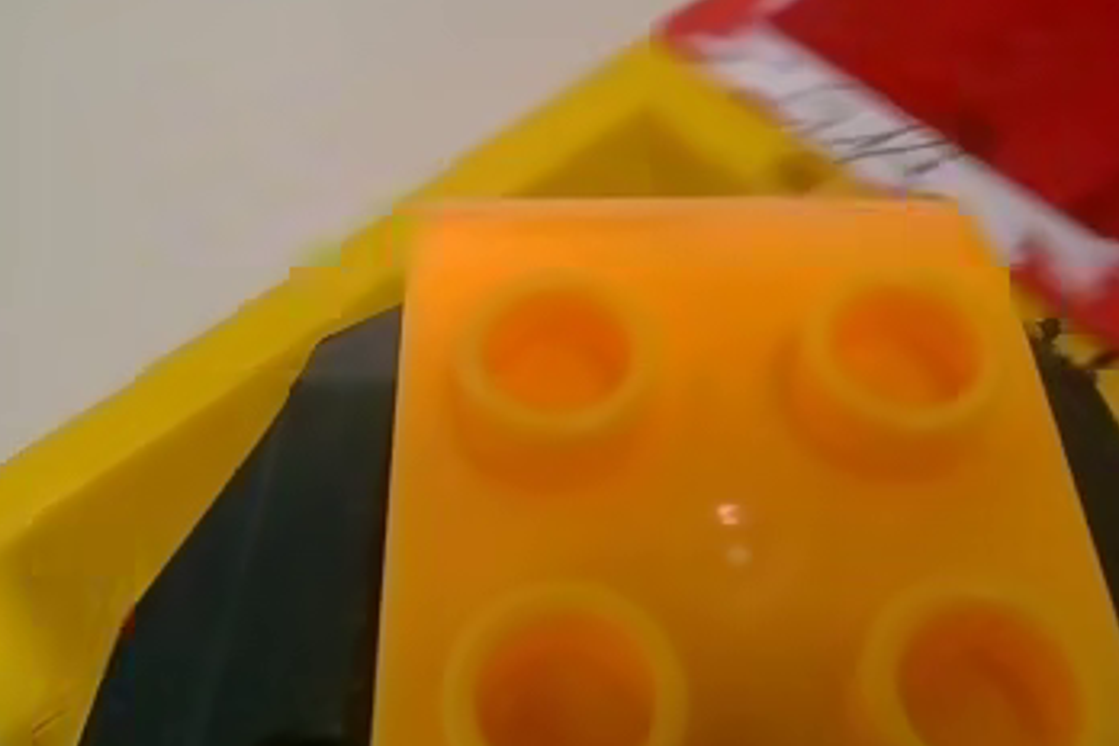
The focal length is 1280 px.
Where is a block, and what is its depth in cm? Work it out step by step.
Position in the image: (757, 689)
Edge pixels: (384, 591), (1104, 591)
Size in pixels = 1104 - 384 = 720 px
Real size: about 3.5 cm
Distance = focal length * real size / size in pixels = 1280 * 3.5 / 720 = 6.2 cm
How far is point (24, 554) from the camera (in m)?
0.146
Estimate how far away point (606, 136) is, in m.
0.176
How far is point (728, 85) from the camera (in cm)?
17.8
